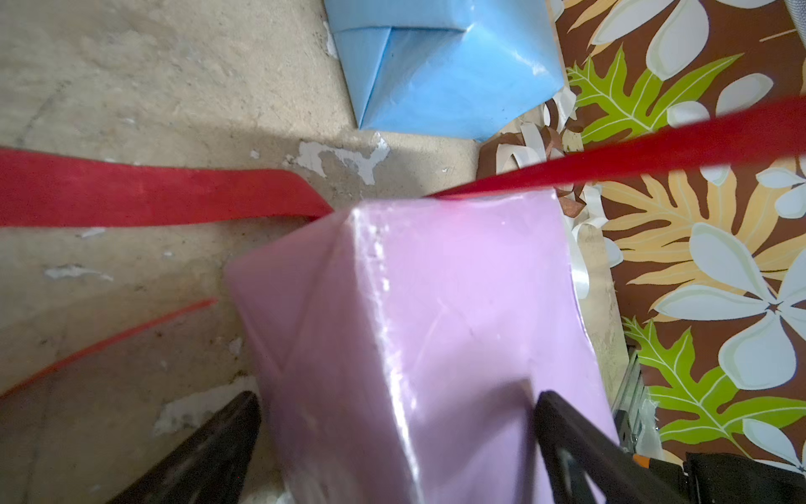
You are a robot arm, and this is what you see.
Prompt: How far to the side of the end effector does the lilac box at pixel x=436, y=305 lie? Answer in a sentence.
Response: That's 0.9 centimeters right.

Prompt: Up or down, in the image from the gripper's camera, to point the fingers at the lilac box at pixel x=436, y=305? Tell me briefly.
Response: In the picture, up.

